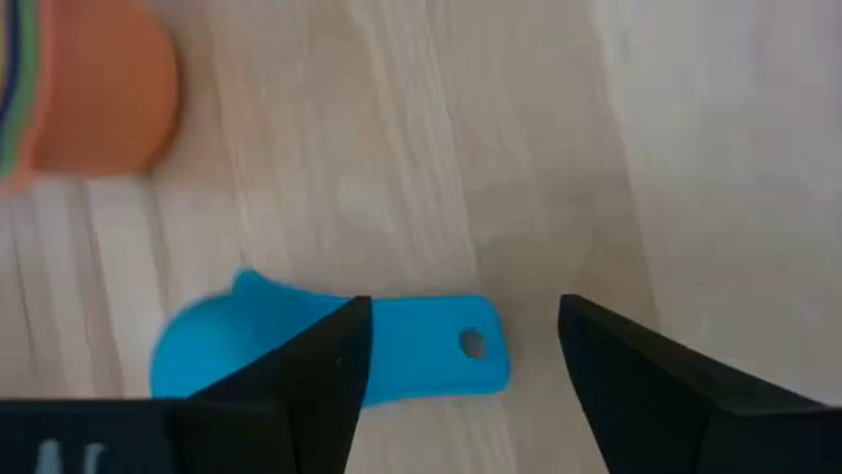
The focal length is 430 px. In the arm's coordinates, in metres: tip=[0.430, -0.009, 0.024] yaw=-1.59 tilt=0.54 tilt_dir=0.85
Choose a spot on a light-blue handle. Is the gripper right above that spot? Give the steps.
Light-blue handle: at (416, 356)
Spot straight below the gripper: (484, 300)
Error right in the image ≈ -0.020 m
Error up in the image ≈ -0.017 m
Image right, in the arm's axes = (cos(yaw), sin(yaw)) = (cos(-1.59), sin(-1.59)) = (-0.019, -1.000)
Image up, in the arm's axes = (-sin(yaw), cos(yaw)) = (1.000, -0.019)
Move = error right × image right + error up × image up = -0.020 × (-0.019, -1.000) + (-0.017) × (1.000, -0.019) = (-0.017, 0.020) m
Goal = tip + move = (0.430, -0.009) + (-0.017, 0.020) = (0.413, 0.011) m
Length of the move = √((-0.017)² + 0.020²) = 0.026 m
Lined up (within 0.02 m)? 0.026 ≥ 0.02, so no
